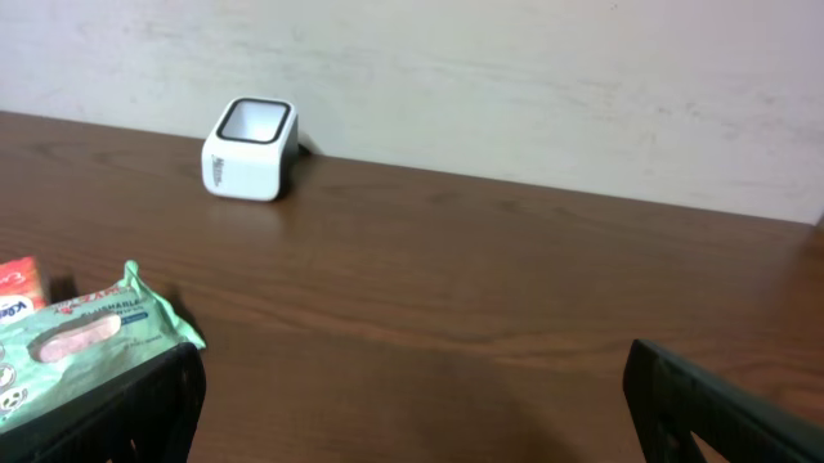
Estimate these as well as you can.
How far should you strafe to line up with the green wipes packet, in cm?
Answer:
19.6 centimetres left
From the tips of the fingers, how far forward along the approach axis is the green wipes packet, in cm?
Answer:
About 12.4 centimetres
